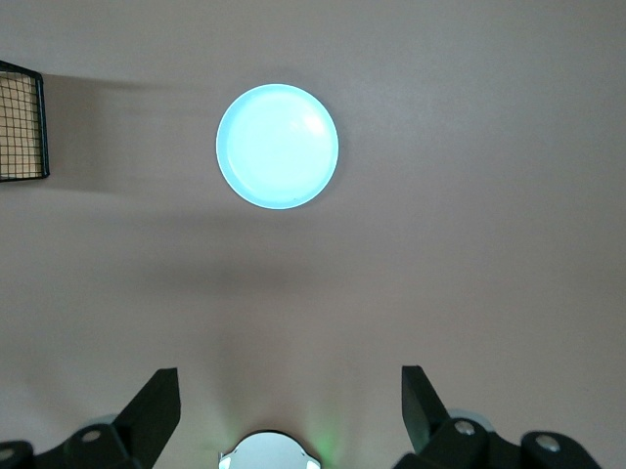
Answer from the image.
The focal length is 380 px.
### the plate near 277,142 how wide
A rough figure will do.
approx. 18 centimetres

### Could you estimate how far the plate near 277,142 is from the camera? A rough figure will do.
approx. 58 centimetres

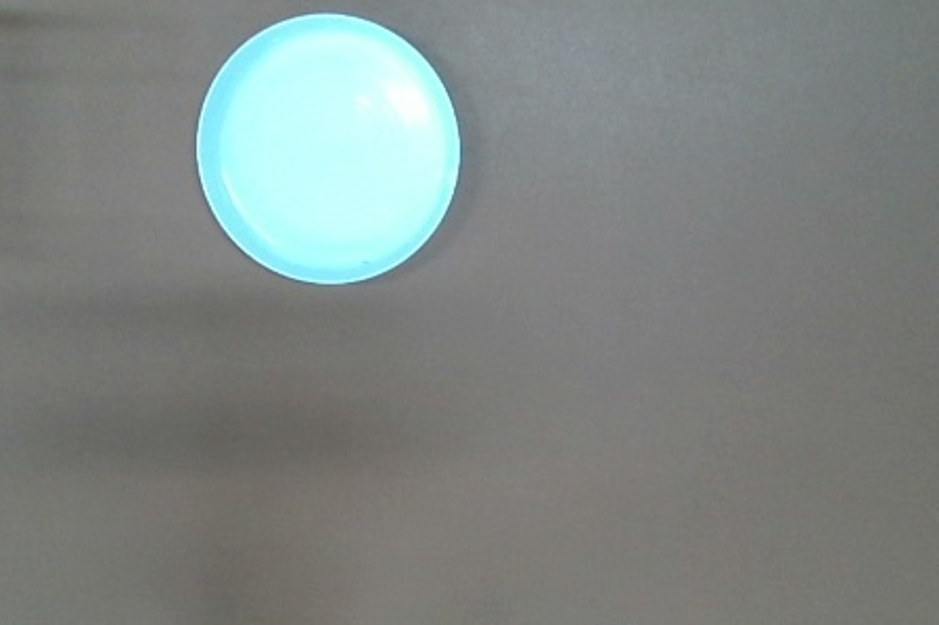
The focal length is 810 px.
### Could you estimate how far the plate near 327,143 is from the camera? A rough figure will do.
approx. 57 centimetres

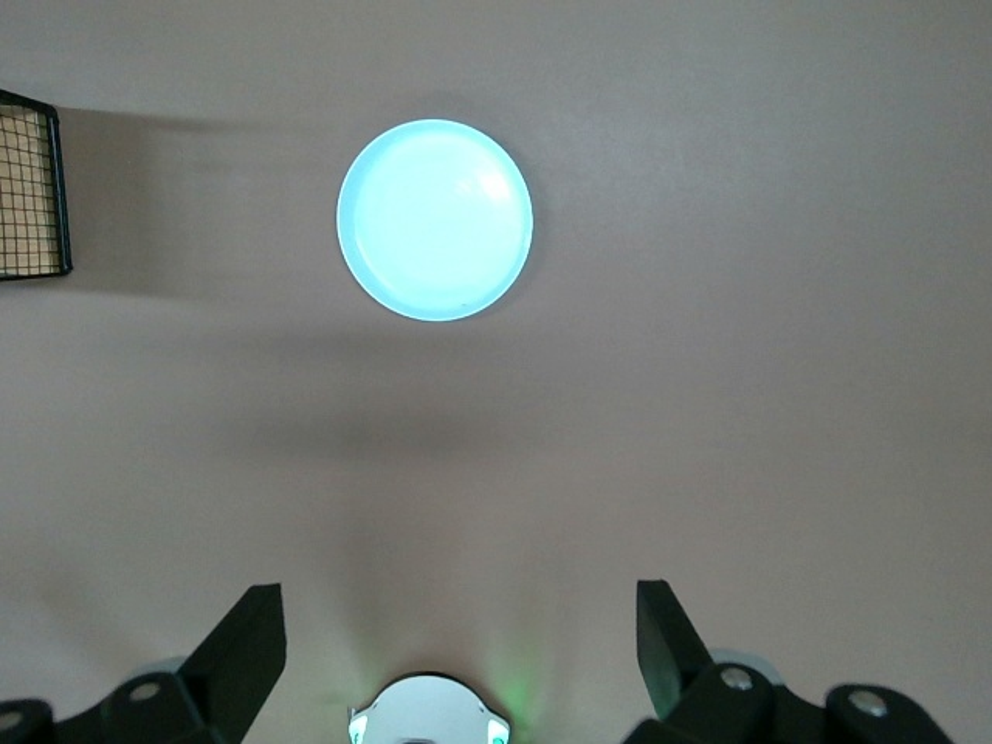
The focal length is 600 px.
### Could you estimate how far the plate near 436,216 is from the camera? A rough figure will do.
approx. 57 centimetres

